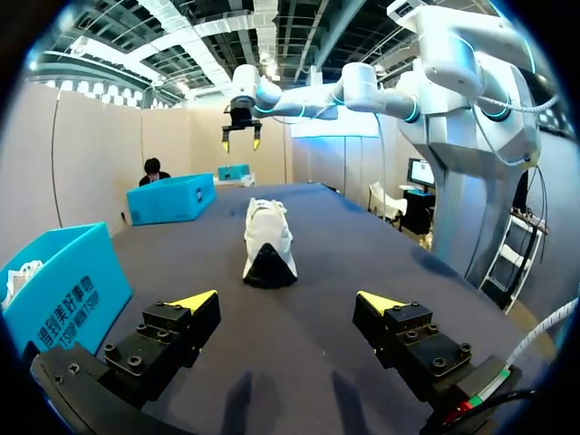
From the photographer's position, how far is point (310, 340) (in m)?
0.200

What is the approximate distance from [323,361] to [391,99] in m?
0.741

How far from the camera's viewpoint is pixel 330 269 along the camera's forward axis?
346mm

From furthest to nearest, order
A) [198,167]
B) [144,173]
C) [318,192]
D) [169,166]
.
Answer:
1. [198,167]
2. [169,166]
3. [144,173]
4. [318,192]

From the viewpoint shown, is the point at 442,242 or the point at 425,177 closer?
the point at 442,242

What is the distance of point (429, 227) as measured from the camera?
6.905ft

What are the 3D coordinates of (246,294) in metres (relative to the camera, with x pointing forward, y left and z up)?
(0.283, 0.067, -0.116)

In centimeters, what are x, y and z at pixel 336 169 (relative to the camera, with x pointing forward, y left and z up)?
(242.5, -63.7, 70.2)

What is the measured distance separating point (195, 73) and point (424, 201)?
19.646ft

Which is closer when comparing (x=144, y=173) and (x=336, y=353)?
(x=336, y=353)

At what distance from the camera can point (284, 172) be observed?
255.9cm

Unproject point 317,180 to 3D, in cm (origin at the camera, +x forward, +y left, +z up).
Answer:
(253.0, -39.1, 55.5)

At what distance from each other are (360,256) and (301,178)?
89.36 inches

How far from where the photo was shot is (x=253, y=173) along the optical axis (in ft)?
8.182

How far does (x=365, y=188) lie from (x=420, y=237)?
1.047m

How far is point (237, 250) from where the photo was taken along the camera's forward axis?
0.423m

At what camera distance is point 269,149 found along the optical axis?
2.466m

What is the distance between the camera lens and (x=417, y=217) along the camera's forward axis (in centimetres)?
217.4

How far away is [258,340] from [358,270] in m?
0.223

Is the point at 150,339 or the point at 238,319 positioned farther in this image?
the point at 238,319

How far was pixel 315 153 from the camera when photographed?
240.5cm

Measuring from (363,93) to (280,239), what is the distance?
0.562m

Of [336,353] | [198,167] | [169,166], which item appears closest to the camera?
[336,353]
